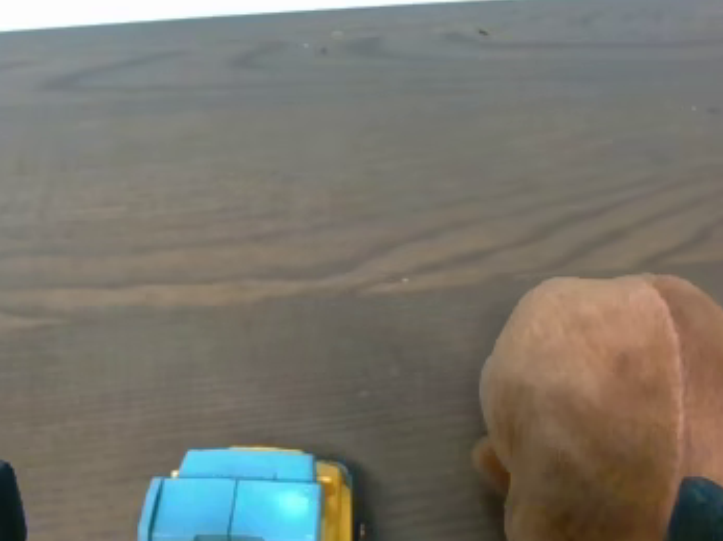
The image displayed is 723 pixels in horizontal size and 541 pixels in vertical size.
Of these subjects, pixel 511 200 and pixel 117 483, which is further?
pixel 511 200

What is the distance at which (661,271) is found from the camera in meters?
0.34

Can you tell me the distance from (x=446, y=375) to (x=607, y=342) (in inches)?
4.11

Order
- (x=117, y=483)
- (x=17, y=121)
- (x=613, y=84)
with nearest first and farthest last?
(x=117, y=483) → (x=17, y=121) → (x=613, y=84)

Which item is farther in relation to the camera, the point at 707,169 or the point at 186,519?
the point at 707,169

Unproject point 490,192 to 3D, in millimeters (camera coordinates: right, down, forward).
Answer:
(73, -44, 389)

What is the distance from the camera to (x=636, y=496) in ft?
0.59

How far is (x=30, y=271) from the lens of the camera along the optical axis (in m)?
0.34

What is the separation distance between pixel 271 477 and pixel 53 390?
0.15 metres

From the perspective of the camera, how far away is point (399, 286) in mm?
332

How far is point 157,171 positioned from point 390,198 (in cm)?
14.2

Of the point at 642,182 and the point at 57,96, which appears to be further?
the point at 57,96

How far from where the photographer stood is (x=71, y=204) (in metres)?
0.38

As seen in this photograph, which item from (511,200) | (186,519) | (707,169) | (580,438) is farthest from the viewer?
(707,169)

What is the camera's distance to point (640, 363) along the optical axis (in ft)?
0.62

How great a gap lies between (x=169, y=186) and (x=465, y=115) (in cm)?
19.8

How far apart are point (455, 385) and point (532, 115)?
236 mm

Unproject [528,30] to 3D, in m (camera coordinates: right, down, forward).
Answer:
(0.133, -0.193, 0.548)

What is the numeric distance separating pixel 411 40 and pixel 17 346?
0.37 metres

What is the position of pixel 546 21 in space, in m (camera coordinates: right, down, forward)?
(0.152, -0.205, 0.562)

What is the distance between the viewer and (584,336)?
201mm

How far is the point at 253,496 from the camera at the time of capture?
6.52 inches

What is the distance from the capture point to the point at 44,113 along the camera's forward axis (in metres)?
0.45
